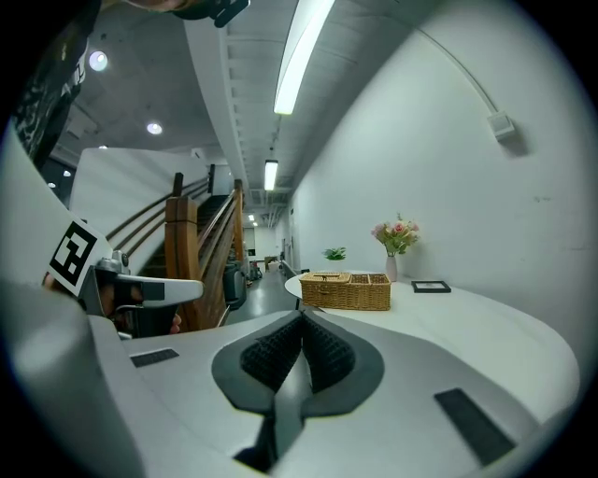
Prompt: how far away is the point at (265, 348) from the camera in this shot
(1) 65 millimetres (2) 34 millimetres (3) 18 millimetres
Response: 1

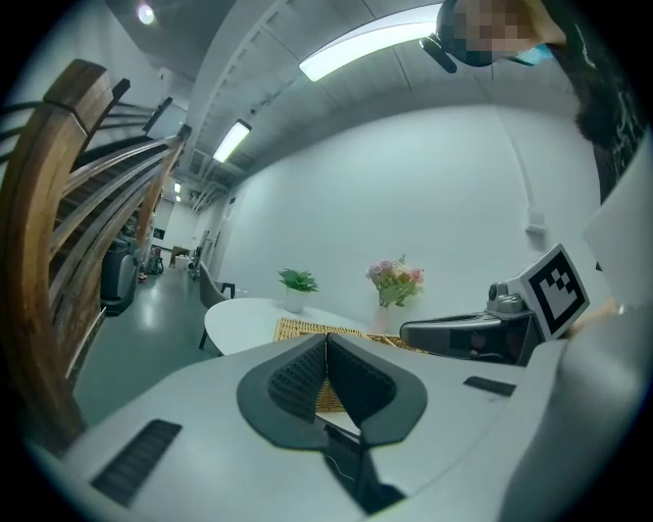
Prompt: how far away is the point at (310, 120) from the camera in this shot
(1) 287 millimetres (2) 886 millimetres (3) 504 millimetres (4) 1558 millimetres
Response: 4

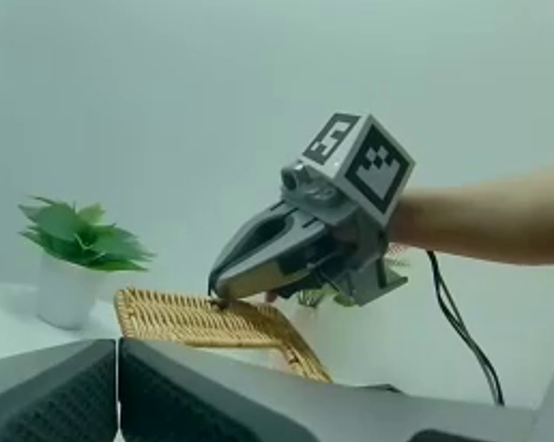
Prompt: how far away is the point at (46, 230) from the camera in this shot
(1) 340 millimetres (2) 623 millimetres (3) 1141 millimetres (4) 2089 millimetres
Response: 1

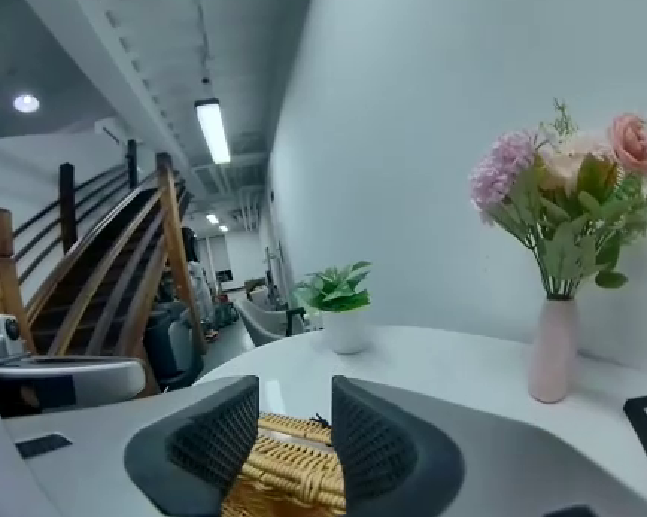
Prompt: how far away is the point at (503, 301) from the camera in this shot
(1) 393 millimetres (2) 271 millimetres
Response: 1

